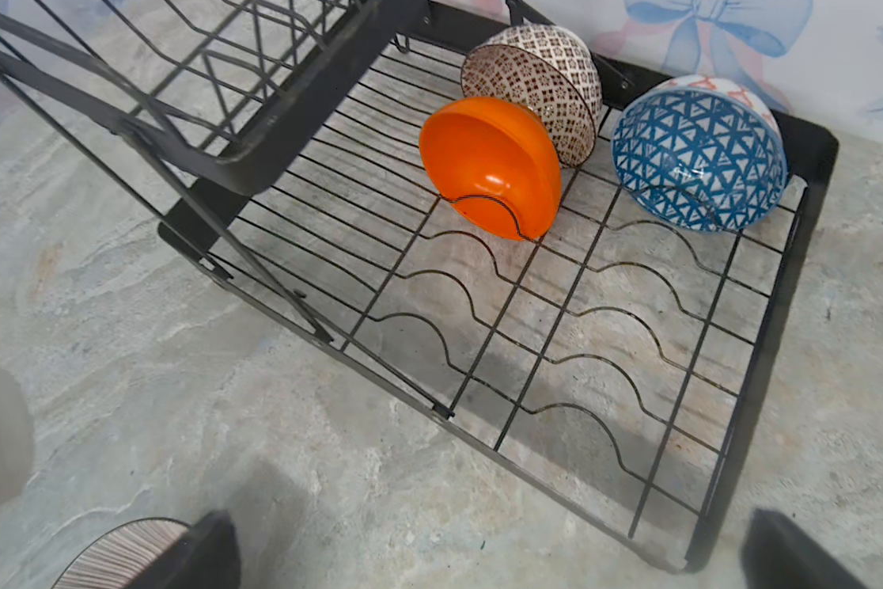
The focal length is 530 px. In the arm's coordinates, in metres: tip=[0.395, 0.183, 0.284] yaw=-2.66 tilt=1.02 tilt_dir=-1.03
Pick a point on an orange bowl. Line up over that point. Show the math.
Orange bowl: pixel (488, 151)
Spot straight below the gripper: (529, 572)
Error right in the picture ≈ -0.018 m
Error up in the picture ≈ 0.252 m
Picture right, in the arm's axes = (cos(yaw), sin(yaw)) = (cos(-2.66), sin(-2.66)) = (-0.886, -0.463)
Picture up, in the arm's axes = (-sin(yaw), cos(yaw)) = (0.463, -0.886)
Move = error right × picture right + error up × picture up = -0.018 × (-0.886, -0.463) + 0.252 × (0.463, -0.886) = (0.133, -0.215) m
Goal = tip + move = (0.395, 0.183) + (0.133, -0.215) = (0.528, -0.032) m
Length of the move = √(0.133² + (-0.215)²) = 0.253 m
Already lined up (within 0.02 m)? 0.253 ≥ 0.02, so no
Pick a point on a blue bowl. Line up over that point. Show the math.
Blue bowl: pixel (699, 158)
Spot straight below the gripper: (529, 572)
Error right in the picture ≈ 0.124 m
Error up in the picture ≈ 0.217 m
Picture right, in the arm's axes = (cos(yaw), sin(yaw)) = (cos(-2.66), sin(-2.66)) = (-0.886, -0.463)
Picture up, in the arm's axes = (-sin(yaw), cos(yaw)) = (0.463, -0.886)
Move = error right × picture right + error up × picture up = 0.124 × (-0.886, -0.463) + 0.217 × (0.463, -0.886) = (-0.009, -0.250) m
Goal = tip + move = (0.395, 0.183) + (-0.009, -0.250) = (0.386, -0.067) m
Length of the move = √((-0.009)² + (-0.250)²) = 0.250 m
Already lined up (within 0.02 m)? 0.250 ≥ 0.02, so no
